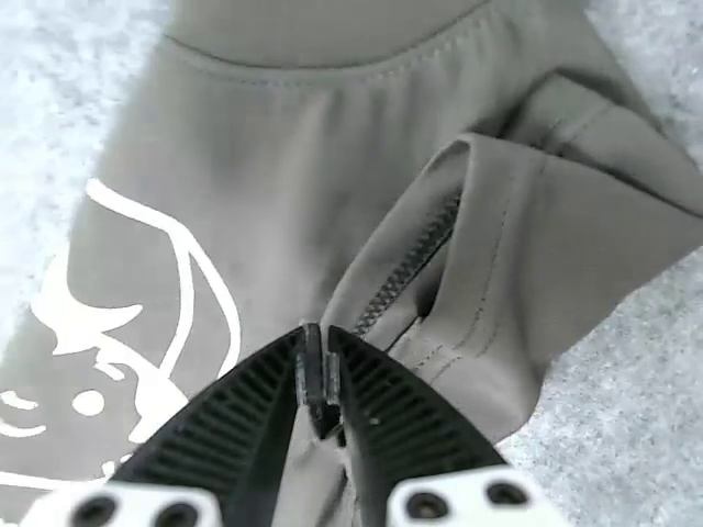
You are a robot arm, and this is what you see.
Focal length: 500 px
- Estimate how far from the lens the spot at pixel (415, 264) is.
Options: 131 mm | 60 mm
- 131 mm
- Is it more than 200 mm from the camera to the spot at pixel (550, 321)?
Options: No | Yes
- No
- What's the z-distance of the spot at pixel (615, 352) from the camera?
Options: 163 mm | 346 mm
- 163 mm
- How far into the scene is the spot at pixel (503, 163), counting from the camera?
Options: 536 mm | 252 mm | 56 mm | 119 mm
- 119 mm
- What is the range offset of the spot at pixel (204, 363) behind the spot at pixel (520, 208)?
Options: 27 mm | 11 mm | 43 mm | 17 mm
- 43 mm
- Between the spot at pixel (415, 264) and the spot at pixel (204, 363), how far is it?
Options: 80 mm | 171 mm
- 80 mm
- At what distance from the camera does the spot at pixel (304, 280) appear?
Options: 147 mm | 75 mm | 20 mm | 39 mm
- 147 mm
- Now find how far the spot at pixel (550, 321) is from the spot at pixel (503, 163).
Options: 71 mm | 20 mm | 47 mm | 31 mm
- 47 mm
